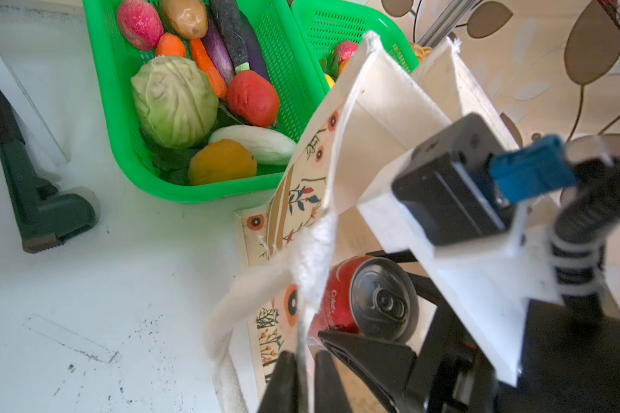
Compared with the red can @ 369,302, is the green basket @ 117,86 on the right or the left in the picture?
[A] right [B] left
B
Take the green basket @ 117,86 as the reference point: in the frame, is the red can @ 369,302 up or down from it?
[A] up [B] down
B
camera-relative depth of the green basket @ 117,86 versus the red can @ 369,302: closer or farther?
[A] farther [B] closer
A
